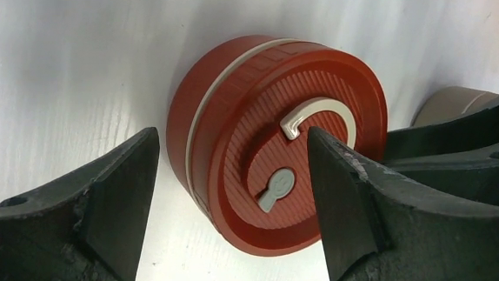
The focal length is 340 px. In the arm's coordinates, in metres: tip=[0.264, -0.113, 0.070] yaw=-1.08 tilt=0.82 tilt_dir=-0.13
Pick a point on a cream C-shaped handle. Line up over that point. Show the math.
Cream C-shaped handle: pixel (289, 123)
Spot straight below the gripper: (226, 131)
Offset right in the image ≈ 0.032 m
Offset up in the image ≈ 0.000 m
Image right, in the arm's axes = (cos(yaw), sin(yaw)) = (cos(-1.08), sin(-1.08)) = (0.471, -0.882)
Image up, in the arm's axes = (-sin(yaw), cos(yaw)) = (0.882, 0.471)
Move = offset right × image right + offset up × image up = 0.032 × (0.471, -0.882) + 0.000 × (0.882, 0.471) = (0.015, -0.028) m
Target = tip + move = (0.264, -0.113) + (0.015, -0.028) = (0.279, -0.141) m
Distance to move = √(0.015² + (-0.028)²) = 0.032 m
Already lined up (within 0.02 m)? 0.032 ≥ 0.02, so no
